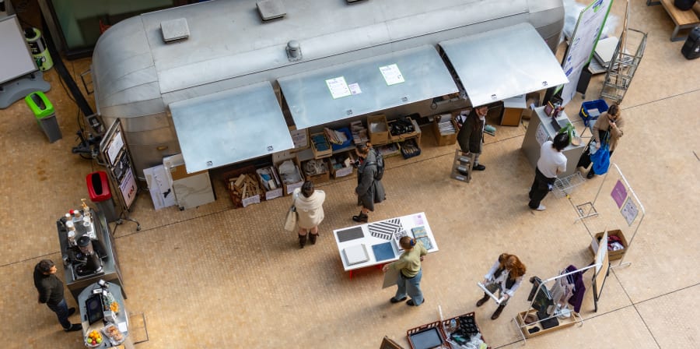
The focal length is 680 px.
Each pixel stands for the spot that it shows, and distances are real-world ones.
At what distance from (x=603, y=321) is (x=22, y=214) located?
933 centimetres

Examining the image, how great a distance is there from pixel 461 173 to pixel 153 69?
5.39 metres

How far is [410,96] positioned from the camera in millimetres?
10625

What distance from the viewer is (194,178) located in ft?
35.8

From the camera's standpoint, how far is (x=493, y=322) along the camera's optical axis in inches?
394

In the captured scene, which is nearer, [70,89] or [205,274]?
[205,274]

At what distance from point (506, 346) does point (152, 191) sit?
608 centimetres

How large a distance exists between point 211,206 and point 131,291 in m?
1.95

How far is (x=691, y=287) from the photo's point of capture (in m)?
10.4

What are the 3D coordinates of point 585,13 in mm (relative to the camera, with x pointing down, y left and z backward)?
(-2726, -3993, -11477)

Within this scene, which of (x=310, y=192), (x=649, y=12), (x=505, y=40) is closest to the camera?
(x=310, y=192)

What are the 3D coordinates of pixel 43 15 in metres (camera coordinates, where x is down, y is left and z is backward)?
(-3.02, 5.85, -12.92)

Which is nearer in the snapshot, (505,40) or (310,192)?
(310,192)

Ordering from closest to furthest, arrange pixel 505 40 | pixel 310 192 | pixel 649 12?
pixel 310 192
pixel 505 40
pixel 649 12

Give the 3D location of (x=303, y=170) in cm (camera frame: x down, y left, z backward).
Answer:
(-6, 80, -1169)

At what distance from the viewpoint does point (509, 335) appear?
32.4ft

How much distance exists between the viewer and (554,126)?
36.9ft

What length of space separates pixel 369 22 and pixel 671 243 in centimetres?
607

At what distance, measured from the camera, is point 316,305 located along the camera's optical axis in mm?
10172

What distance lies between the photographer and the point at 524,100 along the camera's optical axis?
12461 millimetres

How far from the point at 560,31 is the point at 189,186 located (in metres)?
7.01

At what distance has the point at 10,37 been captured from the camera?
39.9 feet

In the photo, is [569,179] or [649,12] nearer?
[569,179]
